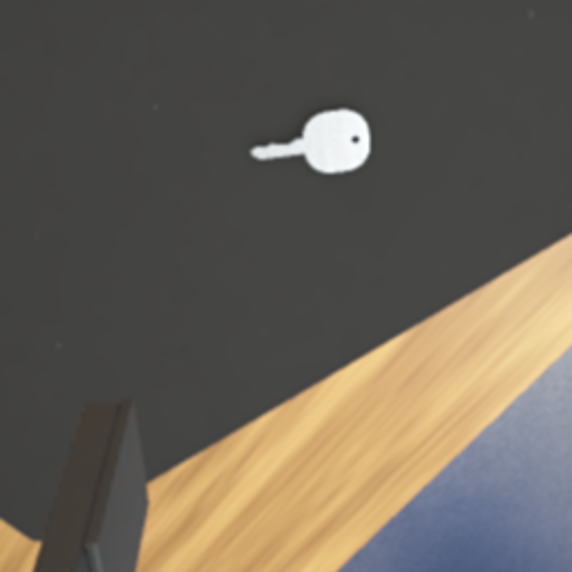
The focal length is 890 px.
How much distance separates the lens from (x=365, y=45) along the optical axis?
353 mm

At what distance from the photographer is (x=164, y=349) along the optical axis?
0.436 metres

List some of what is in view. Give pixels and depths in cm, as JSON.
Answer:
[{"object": "key", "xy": [327, 141], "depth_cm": 37.2}]

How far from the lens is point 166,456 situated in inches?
18.75

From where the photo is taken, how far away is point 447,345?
1.434ft

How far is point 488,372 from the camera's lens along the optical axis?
17.59 inches

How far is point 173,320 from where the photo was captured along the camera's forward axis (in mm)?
426
